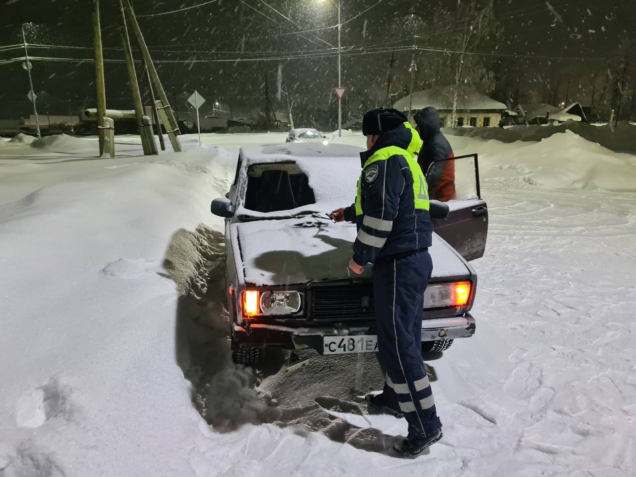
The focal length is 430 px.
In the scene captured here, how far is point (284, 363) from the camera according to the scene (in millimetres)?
3506

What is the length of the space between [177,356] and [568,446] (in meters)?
2.61

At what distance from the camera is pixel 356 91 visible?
7150 centimetres

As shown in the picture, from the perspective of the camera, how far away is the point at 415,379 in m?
2.53

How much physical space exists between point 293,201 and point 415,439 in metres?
2.62

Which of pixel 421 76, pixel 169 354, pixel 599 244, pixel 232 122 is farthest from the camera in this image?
pixel 232 122

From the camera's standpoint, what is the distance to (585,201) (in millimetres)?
10117

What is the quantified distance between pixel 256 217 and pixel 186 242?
82.2 inches

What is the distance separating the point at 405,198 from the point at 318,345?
43.2 inches

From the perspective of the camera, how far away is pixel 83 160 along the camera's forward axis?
544 inches

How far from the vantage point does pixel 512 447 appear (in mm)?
2562

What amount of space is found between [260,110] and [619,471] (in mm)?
68605

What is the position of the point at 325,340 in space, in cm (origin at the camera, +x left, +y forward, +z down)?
(-5, 280, 66)

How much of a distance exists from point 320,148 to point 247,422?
3126mm

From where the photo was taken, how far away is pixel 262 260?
9.99 ft

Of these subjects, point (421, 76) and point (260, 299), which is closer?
point (260, 299)

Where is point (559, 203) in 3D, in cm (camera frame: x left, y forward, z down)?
(-549, 988, -80)

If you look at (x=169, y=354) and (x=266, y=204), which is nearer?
(x=169, y=354)

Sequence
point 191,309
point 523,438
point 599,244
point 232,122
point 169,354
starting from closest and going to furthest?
point 523,438
point 169,354
point 191,309
point 599,244
point 232,122

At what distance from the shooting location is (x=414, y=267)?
2.50 metres

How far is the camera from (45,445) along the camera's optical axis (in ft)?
7.06

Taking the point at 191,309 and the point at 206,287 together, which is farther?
the point at 206,287

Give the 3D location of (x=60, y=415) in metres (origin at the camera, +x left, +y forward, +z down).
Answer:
(1.39, 2.35, 0.96)
